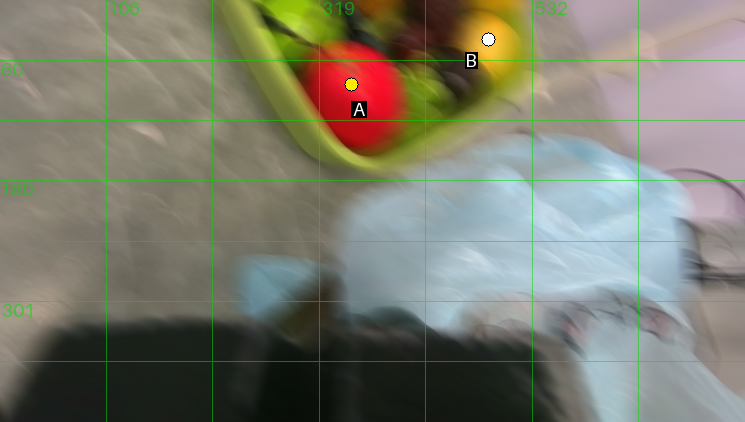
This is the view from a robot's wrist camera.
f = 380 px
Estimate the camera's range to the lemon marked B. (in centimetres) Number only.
43.1
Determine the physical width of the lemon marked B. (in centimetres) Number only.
6.5
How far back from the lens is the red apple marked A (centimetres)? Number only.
25.9
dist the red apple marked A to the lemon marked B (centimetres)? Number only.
25.1
